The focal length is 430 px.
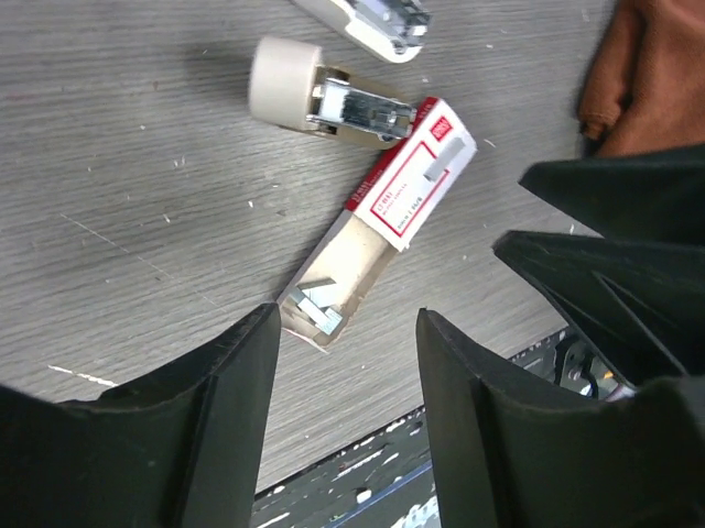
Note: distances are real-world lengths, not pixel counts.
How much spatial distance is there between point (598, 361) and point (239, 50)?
0.410m

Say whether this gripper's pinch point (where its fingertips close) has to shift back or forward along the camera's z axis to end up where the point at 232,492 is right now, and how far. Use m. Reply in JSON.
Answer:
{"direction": "back", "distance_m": 0.055}

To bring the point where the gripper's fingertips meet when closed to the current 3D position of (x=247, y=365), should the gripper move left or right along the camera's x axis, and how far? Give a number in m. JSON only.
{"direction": "left", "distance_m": 0.023}

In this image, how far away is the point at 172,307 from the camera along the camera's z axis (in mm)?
185

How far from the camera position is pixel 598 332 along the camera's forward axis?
6.71 inches

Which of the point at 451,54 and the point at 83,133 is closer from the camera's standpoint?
the point at 83,133

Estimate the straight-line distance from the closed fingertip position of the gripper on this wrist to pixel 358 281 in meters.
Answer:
0.084

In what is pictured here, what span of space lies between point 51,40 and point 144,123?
0.034 metres

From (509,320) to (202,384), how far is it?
28.7cm

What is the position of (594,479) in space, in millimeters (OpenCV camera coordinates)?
(28, 24, 49)

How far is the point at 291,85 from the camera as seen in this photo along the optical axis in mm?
108

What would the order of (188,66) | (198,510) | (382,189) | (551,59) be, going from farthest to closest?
(551,59), (382,189), (188,66), (198,510)

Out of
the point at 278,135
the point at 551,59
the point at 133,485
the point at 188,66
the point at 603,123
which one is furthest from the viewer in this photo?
the point at 603,123

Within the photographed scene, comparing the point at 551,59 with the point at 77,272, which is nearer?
the point at 77,272

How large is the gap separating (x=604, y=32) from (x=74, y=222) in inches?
12.11

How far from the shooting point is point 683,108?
26.5cm

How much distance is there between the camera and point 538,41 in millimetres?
239

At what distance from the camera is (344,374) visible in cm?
25.4

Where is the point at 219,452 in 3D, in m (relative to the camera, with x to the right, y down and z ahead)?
(-0.026, 0.037, 0.084)

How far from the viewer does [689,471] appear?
0.117 feet

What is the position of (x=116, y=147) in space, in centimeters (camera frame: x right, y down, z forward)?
(-8.4, -4.2, 15.3)

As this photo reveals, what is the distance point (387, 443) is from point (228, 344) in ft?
0.755

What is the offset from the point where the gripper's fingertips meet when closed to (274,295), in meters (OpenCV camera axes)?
(-0.035, -0.002, 0.061)

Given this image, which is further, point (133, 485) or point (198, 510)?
point (198, 510)

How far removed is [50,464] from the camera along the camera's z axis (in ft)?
0.137

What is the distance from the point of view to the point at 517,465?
6.2 cm

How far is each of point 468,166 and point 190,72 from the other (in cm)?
15.5
